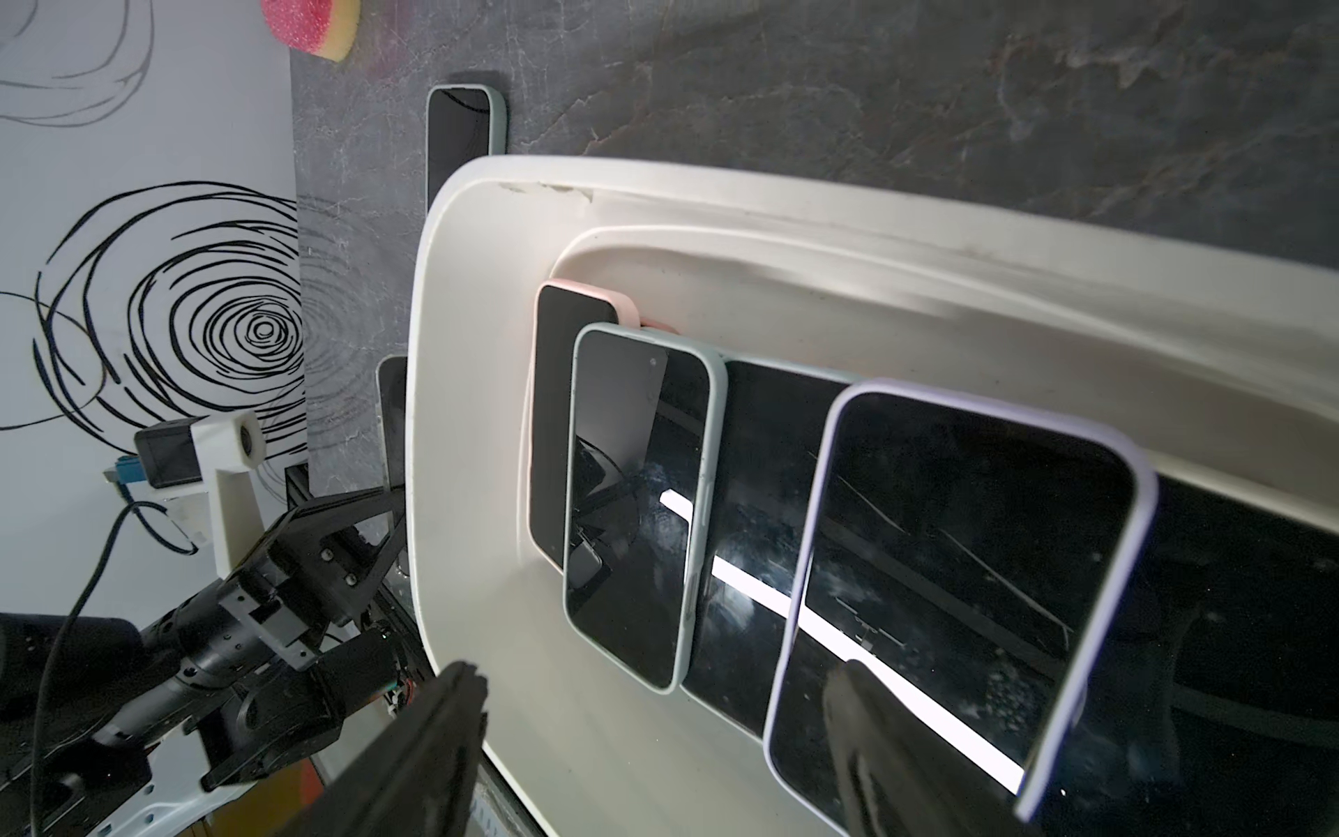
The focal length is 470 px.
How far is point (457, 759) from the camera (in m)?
0.084
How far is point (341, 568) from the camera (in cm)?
29.5
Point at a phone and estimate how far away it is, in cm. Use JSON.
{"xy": [648, 381], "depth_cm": 18.6}
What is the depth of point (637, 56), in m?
0.223
